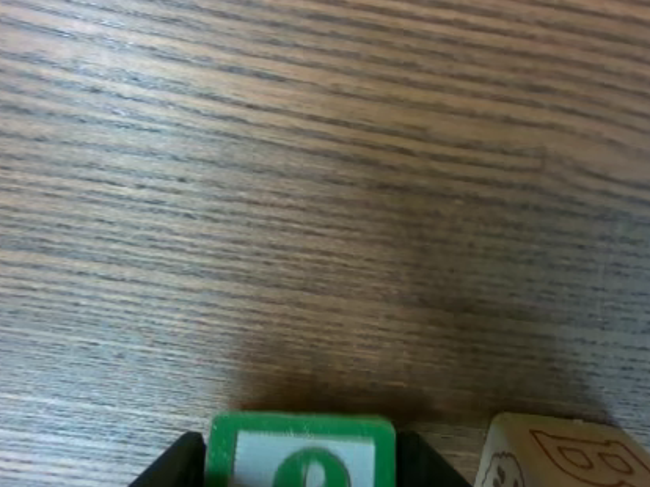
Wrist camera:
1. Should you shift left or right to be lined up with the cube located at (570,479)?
right
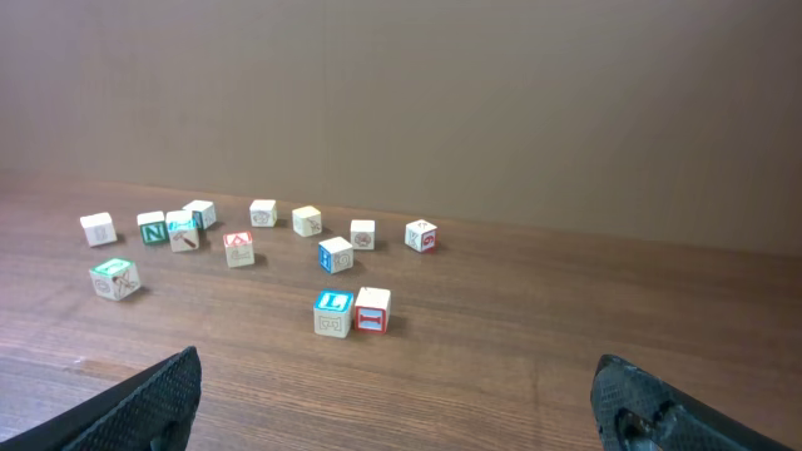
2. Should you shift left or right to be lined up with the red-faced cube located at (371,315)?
left
